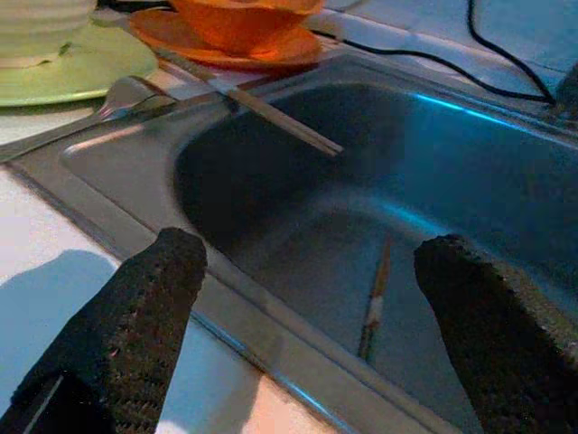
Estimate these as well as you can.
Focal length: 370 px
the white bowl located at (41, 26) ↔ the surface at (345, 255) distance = 35.6 cm
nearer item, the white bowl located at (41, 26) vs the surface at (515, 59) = the white bowl located at (41, 26)
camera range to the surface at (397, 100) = 41.7 cm
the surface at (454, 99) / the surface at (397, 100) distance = 6.2 cm
